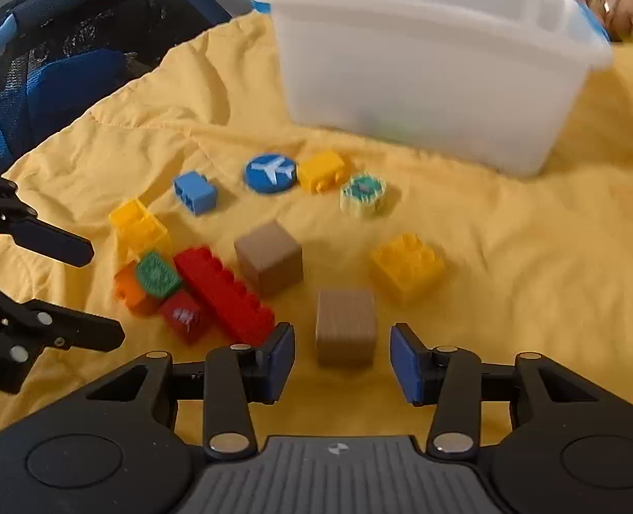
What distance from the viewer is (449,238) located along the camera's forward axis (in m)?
0.242

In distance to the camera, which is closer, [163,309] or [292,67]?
[163,309]

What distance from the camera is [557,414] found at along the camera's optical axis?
5.9 cm

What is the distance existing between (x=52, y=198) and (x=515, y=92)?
389 millimetres

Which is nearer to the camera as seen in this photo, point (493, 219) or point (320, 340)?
point (320, 340)

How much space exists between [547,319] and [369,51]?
8.79 inches

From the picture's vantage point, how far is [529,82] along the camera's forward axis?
218 millimetres

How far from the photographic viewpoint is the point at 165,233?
0.231 meters

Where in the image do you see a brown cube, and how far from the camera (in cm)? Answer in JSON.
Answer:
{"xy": [346, 325], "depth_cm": 17.9}

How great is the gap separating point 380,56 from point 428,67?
3.6 centimetres

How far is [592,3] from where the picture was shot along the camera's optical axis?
1.124 ft

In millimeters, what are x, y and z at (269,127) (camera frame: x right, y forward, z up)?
(-45, 341, 121)

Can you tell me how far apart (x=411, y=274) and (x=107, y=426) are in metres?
0.176

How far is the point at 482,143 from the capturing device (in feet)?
0.920

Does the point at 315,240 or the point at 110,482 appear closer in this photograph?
the point at 110,482

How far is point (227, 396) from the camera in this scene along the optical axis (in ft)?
0.238

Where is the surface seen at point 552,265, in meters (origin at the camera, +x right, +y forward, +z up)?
(0.159, 0.223, -0.007)

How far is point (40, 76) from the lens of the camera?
50.1cm
